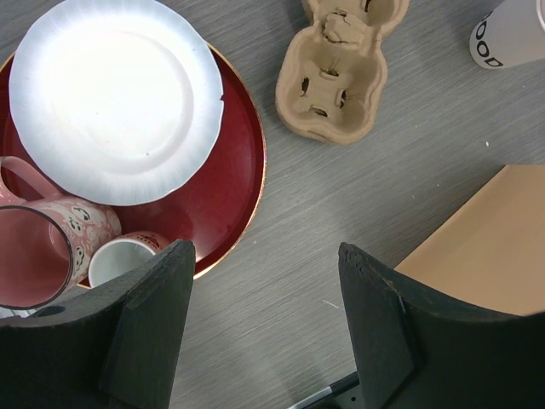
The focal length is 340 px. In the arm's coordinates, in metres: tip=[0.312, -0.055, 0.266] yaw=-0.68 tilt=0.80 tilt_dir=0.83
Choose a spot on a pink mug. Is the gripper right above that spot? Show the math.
Pink mug: pixel (43, 230)
Going straight down, the gripper lands at: (254, 206)
Gap right in the picture: about -0.209 m
Gap up in the picture: about -0.018 m
Picture right, in the arm's axes = (cos(yaw), sin(yaw)) = (cos(-0.68), sin(-0.68)) = (0.778, -0.629)
Picture up, in the arm's axes = (-sin(yaw), cos(yaw)) = (0.629, 0.778)
Move = gap right * picture right + gap up * picture up = -0.209 * (0.778, -0.629) + (-0.018) * (0.629, 0.778) = (-0.174, 0.117) m
Goal = tip + move = (0.312, -0.055) + (-0.174, 0.117) = (0.138, 0.062) m
Distance to move = sqrt((-0.174)^2 + 0.117^2) = 0.210 m
Lined up (within 0.02 m)? 0.210 >= 0.02, so no
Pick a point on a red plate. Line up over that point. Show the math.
Red plate: pixel (210, 210)
Going straight down, the gripper lands at: (254, 206)
Gap right in the picture: about -0.050 m
Gap up in the picture: about -0.006 m
Picture right, in the arm's axes = (cos(yaw), sin(yaw)) = (cos(-0.68), sin(-0.68)) = (0.778, -0.629)
Picture up, in the arm's axes = (-sin(yaw), cos(yaw)) = (0.629, 0.778)
Move = gap right * picture right + gap up * picture up = -0.050 * (0.778, -0.629) + (-0.006) * (0.629, 0.778) = (-0.043, 0.027) m
Goal = tip + move = (0.312, -0.055) + (-0.043, 0.027) = (0.269, -0.028) m
Distance to move = sqrt((-0.043)^2 + 0.027^2) = 0.051 m
Lined up before moving (within 0.02 m)? 0.051 >= 0.02, so no
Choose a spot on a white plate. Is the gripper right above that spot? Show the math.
White plate: pixel (116, 89)
Going straight down, the gripper lands at: (254, 206)
Gap right in the picture: about -0.147 m
Gap up in the picture: about 0.126 m
Picture right, in the arm's axes = (cos(yaw), sin(yaw)) = (cos(-0.68), sin(-0.68)) = (0.778, -0.629)
Picture up, in the arm's axes = (-sin(yaw), cos(yaw)) = (0.629, 0.778)
Move = gap right * picture right + gap up * picture up = -0.147 * (0.778, -0.629) + 0.126 * (0.629, 0.778) = (-0.035, 0.190) m
Goal = tip + move = (0.312, -0.055) + (-0.035, 0.190) = (0.277, 0.135) m
Distance to move = sqrt((-0.035)^2 + 0.190^2) = 0.193 m
Lined up (within 0.02 m)? 0.193 >= 0.02, so no
